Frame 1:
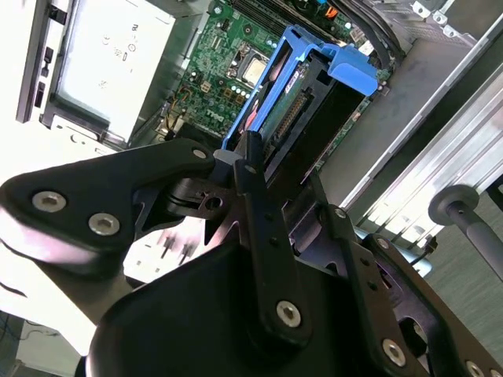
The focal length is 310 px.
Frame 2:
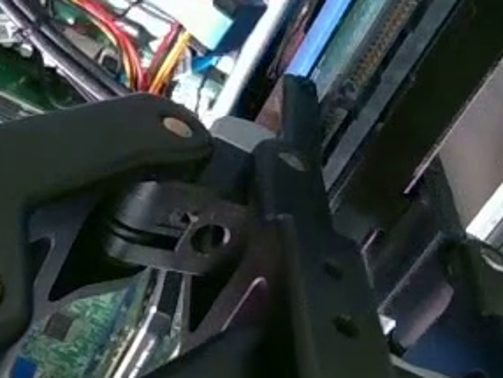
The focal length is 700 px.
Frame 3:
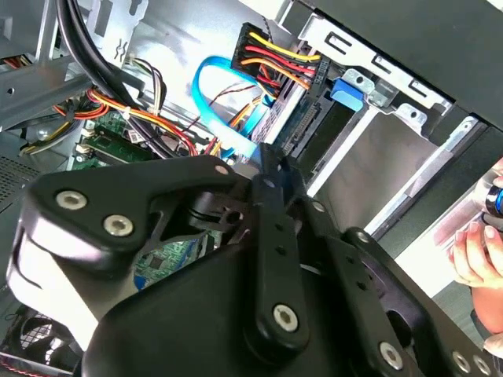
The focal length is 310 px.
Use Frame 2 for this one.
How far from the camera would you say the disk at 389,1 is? Roughly 13.6 cm
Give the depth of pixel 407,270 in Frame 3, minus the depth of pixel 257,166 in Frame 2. 32.0 cm
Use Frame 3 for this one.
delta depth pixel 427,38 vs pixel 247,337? Roughly 6.6 cm
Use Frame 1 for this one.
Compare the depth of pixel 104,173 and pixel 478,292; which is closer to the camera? Pixel 104,173
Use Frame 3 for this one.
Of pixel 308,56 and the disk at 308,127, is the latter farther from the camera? Yes
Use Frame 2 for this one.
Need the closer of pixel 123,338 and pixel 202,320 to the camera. Pixel 202,320
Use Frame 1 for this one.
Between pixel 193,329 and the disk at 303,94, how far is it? Roughly 10.3 cm
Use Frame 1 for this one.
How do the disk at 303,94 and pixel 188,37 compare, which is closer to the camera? The disk at 303,94
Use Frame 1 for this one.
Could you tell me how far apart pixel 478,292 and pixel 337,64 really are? Roughly 228.6 cm
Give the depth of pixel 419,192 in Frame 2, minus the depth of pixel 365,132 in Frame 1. -26.2 cm
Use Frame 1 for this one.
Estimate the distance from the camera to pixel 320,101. Roughly 12.8 cm
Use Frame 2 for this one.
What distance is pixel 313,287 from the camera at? Roughly 8.7 cm
